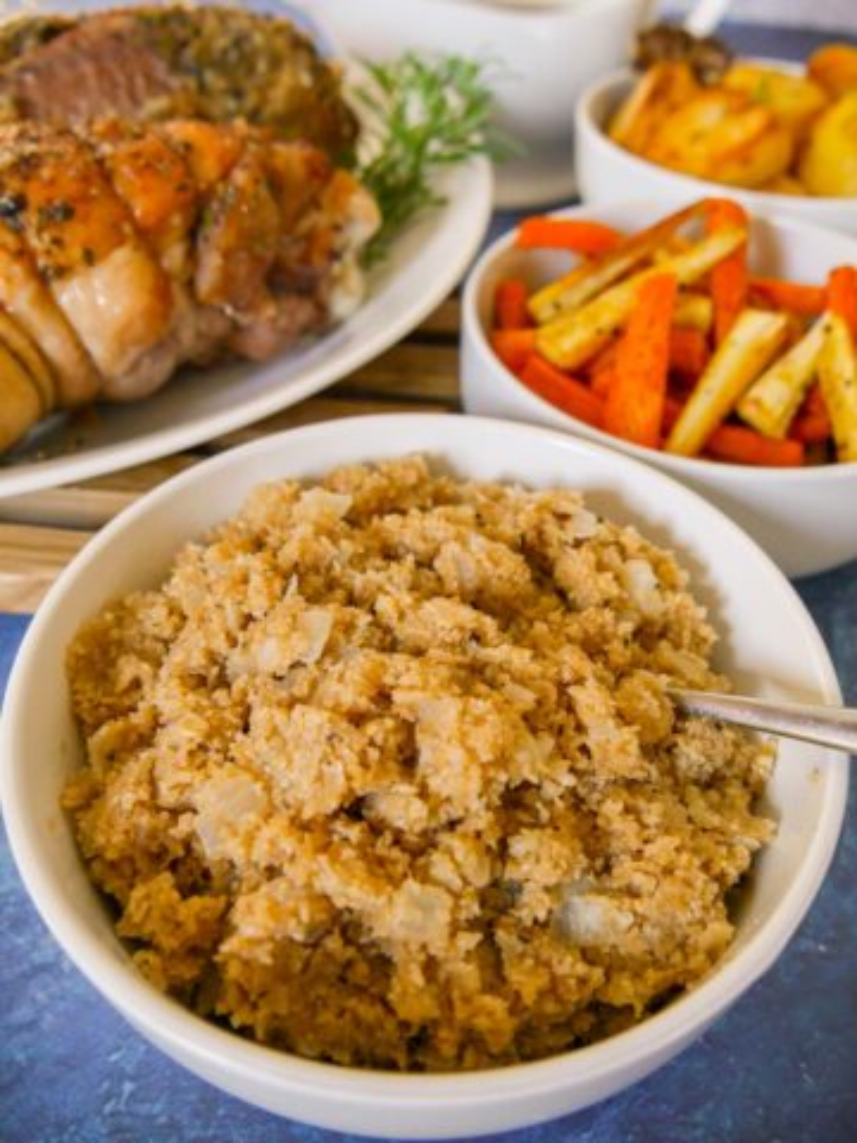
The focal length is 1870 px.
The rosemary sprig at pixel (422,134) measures 54 mm across.
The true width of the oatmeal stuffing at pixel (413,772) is 151 mm.
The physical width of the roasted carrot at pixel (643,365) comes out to 14 mm.
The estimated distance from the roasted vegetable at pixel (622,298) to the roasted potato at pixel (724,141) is 108 mm.
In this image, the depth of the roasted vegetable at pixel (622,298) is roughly 528 mm.
